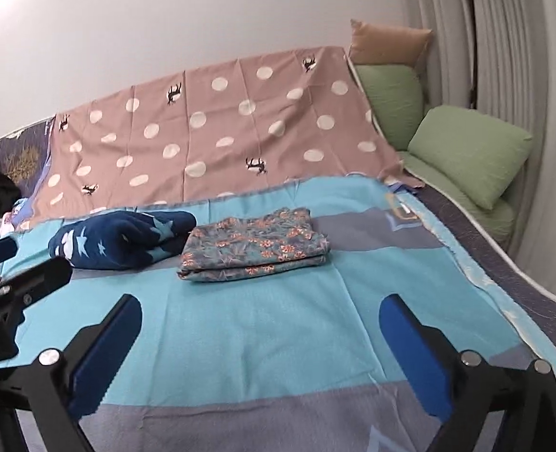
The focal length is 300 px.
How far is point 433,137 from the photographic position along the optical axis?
1.014 m

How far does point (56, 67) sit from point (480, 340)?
1.838m

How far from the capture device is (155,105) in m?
1.096

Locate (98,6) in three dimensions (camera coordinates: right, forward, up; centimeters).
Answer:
(-87.2, 93.7, 107.7)

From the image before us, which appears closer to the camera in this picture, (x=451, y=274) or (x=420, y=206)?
(x=451, y=274)

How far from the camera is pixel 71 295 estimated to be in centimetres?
38.3

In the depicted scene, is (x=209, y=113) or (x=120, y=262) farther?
(x=209, y=113)

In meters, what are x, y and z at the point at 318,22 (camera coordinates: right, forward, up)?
(0.207, 1.138, 0.952)

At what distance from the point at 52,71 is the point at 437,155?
1835 millimetres

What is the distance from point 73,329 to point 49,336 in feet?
0.145

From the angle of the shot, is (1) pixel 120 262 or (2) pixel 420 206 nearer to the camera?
(1) pixel 120 262

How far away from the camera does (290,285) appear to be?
15.31 inches

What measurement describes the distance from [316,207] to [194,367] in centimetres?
49.6

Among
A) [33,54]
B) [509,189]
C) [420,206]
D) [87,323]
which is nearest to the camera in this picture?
[87,323]

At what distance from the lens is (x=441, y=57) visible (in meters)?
1.049

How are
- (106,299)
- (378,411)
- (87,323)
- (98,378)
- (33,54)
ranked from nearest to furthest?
(98,378), (378,411), (87,323), (106,299), (33,54)

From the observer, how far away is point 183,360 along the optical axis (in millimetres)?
283

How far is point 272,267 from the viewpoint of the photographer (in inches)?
16.16

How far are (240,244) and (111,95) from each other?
1143mm

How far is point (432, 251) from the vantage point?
1.569 ft

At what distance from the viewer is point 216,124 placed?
42.57 inches

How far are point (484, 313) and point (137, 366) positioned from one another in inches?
18.28

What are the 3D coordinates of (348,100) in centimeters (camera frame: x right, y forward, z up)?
(29.6, 110.3, 50.7)
